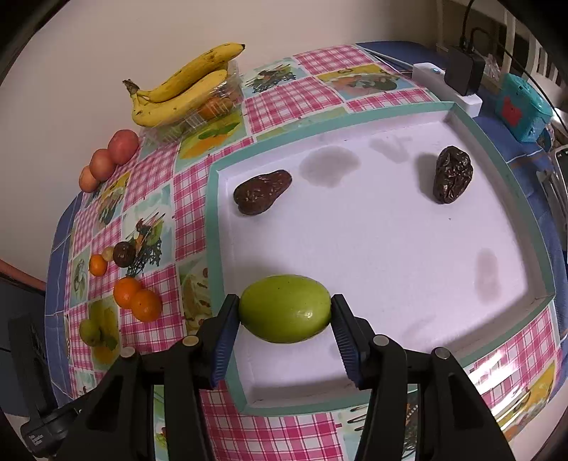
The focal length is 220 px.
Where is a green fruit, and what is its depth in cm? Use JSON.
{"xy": [288, 309], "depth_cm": 10.0}
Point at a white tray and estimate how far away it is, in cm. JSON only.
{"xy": [458, 276], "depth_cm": 13.3}
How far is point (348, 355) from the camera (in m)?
0.079
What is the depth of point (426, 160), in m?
0.171
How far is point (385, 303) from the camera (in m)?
0.147
